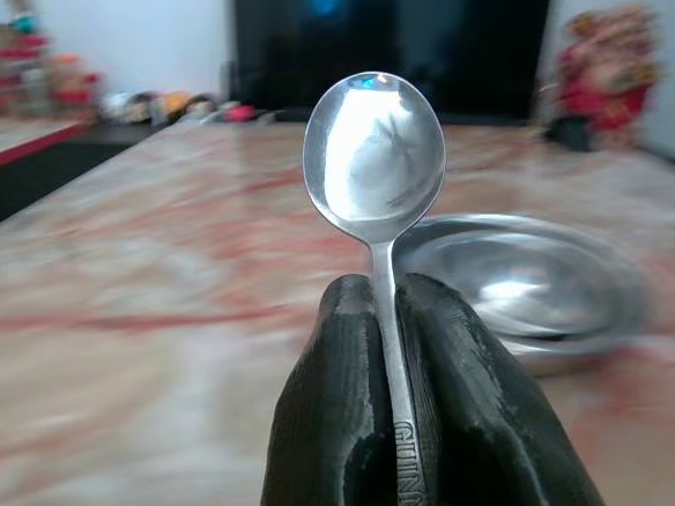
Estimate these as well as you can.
Of the two, the bowl at (527, 285) and the steel spoon at (373, 160), the farther is the bowl.
The spot at (538, 227) and the spot at (243, 222) differ in depth, and the closer of them is the spot at (538, 227).
The steel spoon at (373, 160) and the bowl at (527, 285) sit about 233 mm from each other.
The vector from the spot at (243, 222) to the spot at (177, 300) has a length of 152 mm.
The camera sees the spot at (177, 300) at a depth of 342 mm.
